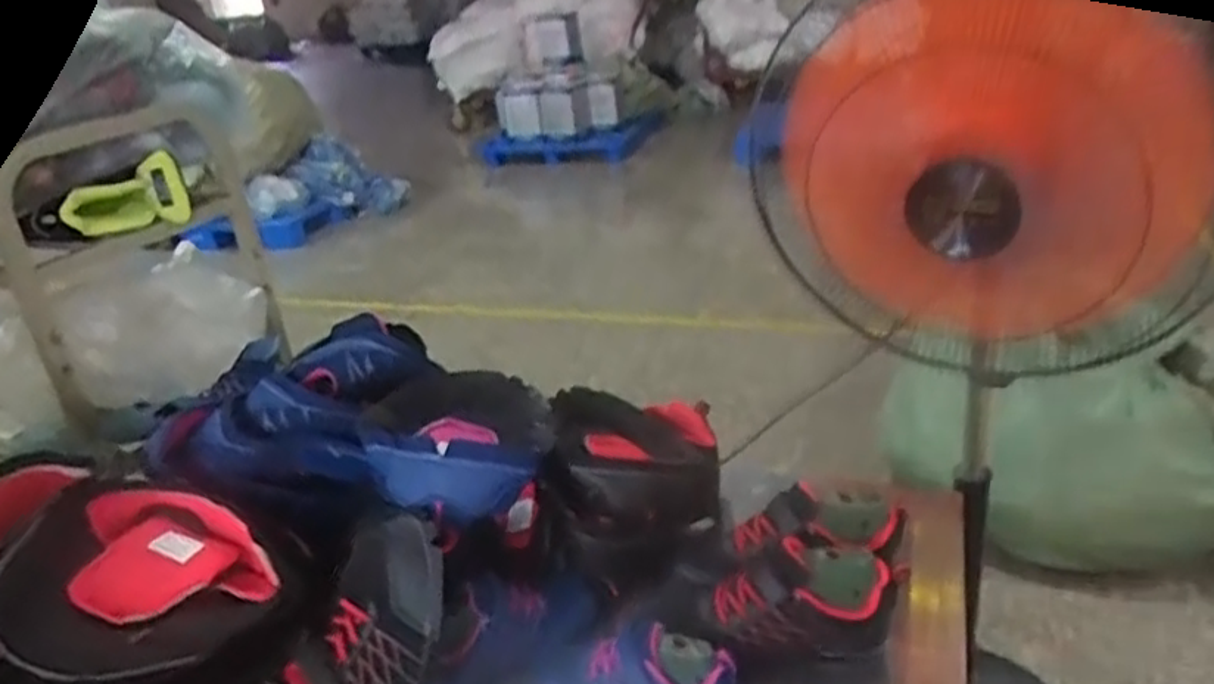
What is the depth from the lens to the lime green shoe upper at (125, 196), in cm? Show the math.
Edges: (62, 223), (180, 167)
Physical size across the view ≈ 15.2 cm
Apparent size = √((180 - 62)² + (223 - 167)²) = 131 px
Focal length ≈ 870 px
Distance = focal length × physical size / apparent size = 870 × 15.2 / 131 = 100.9 cm
